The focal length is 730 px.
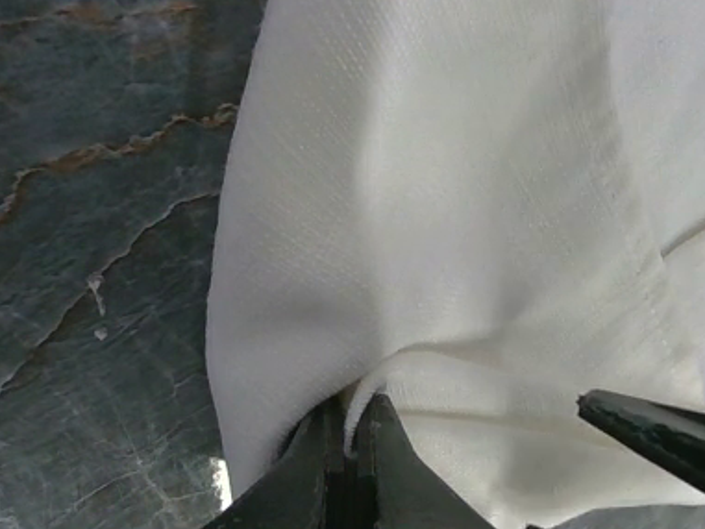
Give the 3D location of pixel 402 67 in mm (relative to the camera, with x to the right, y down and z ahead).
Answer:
(8, -33, 125)

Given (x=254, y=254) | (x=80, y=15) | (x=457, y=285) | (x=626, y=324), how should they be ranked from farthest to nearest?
(x=626, y=324)
(x=457, y=285)
(x=254, y=254)
(x=80, y=15)

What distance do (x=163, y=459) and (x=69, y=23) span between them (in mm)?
82

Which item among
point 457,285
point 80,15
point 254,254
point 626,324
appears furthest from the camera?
point 626,324

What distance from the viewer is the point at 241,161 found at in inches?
4.70

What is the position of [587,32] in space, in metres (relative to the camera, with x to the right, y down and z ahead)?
(0.048, -0.047, 0.151)

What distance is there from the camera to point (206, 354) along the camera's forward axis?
0.13m

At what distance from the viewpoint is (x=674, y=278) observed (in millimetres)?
202

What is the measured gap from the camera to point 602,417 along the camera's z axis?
0.488ft

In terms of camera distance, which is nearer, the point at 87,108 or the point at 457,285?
the point at 87,108

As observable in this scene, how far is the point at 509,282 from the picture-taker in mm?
166

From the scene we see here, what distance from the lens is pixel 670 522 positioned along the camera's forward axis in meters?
0.31

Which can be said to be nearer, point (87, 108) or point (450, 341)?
point (87, 108)

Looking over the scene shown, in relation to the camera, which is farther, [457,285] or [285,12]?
[457,285]

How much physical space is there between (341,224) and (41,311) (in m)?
0.05

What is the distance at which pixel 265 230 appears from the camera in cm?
12.5

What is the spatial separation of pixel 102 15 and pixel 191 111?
0.061ft

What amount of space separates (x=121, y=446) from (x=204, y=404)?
0.02 metres

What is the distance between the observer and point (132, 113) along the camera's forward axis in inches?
4.22

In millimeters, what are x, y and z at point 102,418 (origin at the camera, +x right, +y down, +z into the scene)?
(-45, 28, 128)

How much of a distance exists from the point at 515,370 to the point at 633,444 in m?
0.04

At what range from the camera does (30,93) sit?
99 millimetres

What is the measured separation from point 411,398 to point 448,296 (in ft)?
0.08
